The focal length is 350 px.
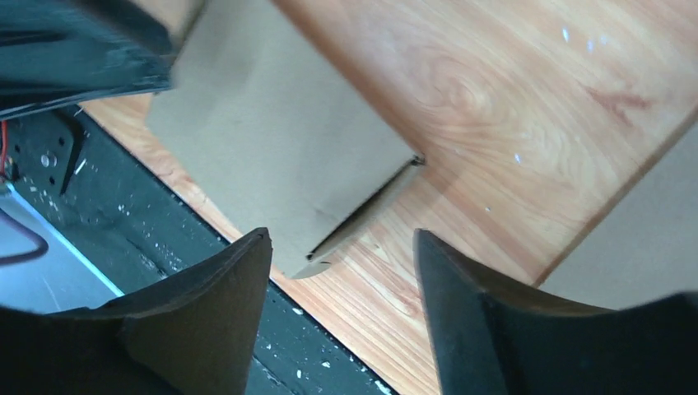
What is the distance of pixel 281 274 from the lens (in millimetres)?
239

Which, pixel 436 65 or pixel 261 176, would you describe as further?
pixel 261 176

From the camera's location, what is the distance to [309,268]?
20.1cm

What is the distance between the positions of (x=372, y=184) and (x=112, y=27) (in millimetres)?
116

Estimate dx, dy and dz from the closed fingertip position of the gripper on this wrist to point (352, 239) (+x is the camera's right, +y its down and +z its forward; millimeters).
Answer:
(10, 8, 61)

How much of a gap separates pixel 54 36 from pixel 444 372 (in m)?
0.17

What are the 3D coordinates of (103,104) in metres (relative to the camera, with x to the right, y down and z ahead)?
(-0.173, -0.065, 0.250)

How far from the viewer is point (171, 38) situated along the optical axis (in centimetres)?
15.6

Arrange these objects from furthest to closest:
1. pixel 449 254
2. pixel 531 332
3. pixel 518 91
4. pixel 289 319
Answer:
pixel 289 319
pixel 518 91
pixel 449 254
pixel 531 332

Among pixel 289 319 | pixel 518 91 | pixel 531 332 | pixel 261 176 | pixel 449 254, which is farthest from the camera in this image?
pixel 289 319

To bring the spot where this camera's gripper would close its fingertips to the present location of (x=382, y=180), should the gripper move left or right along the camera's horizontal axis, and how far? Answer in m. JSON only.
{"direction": "right", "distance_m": 0.023}

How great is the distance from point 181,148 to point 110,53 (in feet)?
0.27

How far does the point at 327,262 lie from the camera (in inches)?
8.36

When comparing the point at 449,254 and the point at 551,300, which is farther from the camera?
the point at 449,254

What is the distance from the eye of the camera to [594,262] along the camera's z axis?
0.538ft

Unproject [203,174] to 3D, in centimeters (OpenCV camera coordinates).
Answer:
(-8.1, -1.2, 20.2)

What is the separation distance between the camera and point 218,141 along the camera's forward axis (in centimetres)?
19.2

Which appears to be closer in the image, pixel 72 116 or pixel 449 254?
pixel 449 254

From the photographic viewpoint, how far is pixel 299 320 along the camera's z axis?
0.797 ft

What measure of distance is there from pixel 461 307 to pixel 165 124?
0.19 meters

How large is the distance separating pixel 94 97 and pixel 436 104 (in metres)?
0.14

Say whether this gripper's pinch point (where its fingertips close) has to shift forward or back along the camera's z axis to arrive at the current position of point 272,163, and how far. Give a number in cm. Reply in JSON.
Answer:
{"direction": "forward", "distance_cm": 3.4}

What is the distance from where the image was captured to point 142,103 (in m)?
0.24

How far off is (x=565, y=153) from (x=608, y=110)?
0.02m

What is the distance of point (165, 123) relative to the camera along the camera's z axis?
0.660ft

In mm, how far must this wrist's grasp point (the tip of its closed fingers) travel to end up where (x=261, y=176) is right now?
62

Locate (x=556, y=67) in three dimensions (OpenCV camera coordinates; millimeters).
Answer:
(90, -55, 149)
